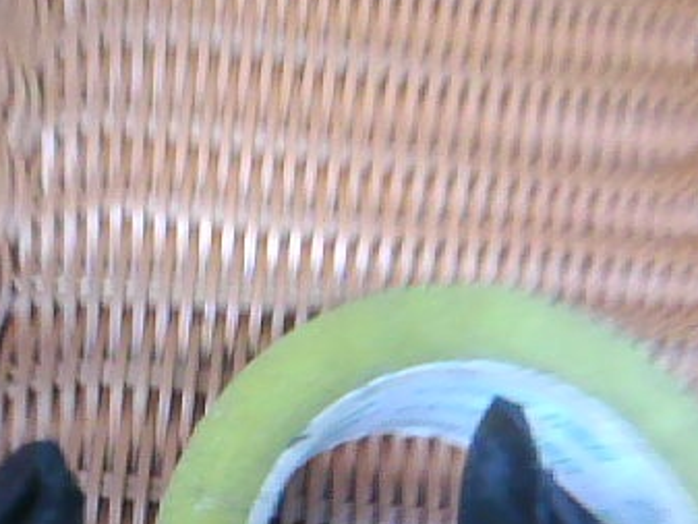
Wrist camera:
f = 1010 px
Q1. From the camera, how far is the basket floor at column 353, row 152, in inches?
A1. about 10.0 inches

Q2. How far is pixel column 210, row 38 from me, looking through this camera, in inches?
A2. about 10.1 inches

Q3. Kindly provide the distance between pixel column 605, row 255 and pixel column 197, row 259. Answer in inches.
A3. about 4.0 inches

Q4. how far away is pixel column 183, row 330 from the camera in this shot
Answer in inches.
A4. about 9.0 inches

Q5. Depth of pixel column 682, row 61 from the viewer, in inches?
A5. about 11.0 inches

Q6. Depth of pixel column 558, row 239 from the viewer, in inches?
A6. about 10.1 inches

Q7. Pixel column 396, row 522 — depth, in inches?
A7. about 8.8 inches

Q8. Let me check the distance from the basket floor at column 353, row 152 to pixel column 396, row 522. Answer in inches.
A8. about 3.6 inches

